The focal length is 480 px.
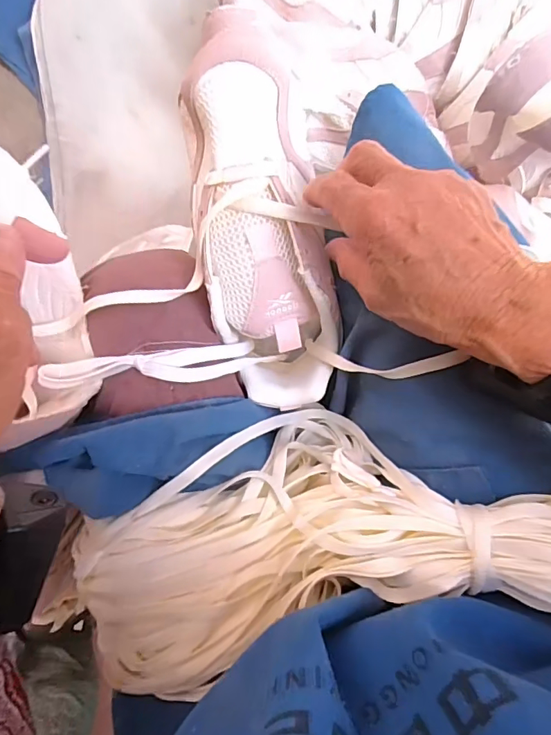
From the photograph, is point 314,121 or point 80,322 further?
point 314,121

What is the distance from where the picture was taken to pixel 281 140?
0.300 metres

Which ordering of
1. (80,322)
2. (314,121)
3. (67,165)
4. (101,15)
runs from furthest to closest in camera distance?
(67,165)
(101,15)
(314,121)
(80,322)

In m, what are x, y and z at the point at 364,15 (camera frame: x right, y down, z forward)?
(0.089, -0.353, 0.482)

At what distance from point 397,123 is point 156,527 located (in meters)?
0.300

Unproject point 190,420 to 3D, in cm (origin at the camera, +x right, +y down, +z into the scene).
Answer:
(-5.1, 3.2, 29.1)

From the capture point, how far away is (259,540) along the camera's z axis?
28.4 centimetres

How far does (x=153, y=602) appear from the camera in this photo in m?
0.285

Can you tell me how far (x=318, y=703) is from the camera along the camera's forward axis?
0.182 m

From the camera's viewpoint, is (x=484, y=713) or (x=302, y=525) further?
(x=302, y=525)

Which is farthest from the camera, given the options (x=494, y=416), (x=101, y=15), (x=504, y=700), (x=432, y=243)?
(x=101, y=15)

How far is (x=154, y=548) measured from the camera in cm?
28.8

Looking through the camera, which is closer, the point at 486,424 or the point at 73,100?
the point at 486,424

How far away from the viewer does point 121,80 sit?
1.930 ft

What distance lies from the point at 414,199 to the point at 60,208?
573 mm

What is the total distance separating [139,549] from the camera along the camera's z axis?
290mm

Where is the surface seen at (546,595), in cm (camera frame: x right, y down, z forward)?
(13.9, 11.7, 24.7)

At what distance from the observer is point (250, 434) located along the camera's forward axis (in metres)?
0.316

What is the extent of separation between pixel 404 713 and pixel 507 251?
20.4 centimetres

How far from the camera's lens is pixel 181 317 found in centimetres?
30.1

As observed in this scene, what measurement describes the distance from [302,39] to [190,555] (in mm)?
452

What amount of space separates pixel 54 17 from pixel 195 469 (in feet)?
1.954

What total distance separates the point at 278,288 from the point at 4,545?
198mm
